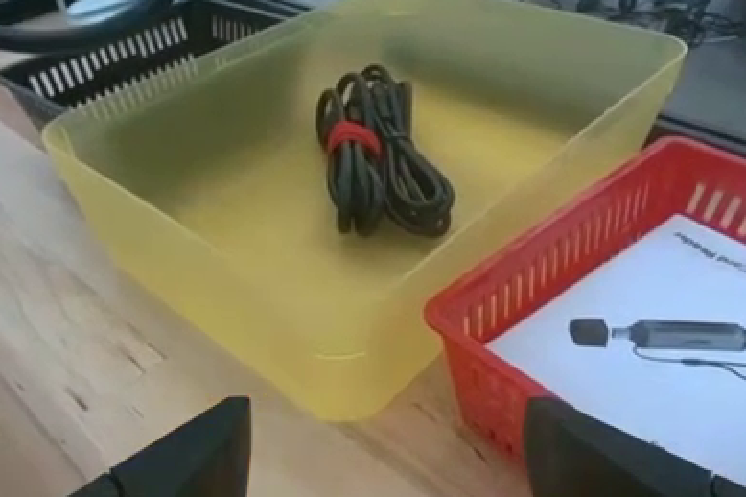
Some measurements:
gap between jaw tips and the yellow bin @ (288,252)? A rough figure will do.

about 0.20 m

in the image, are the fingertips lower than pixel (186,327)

yes

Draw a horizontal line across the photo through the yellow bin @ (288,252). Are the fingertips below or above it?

below

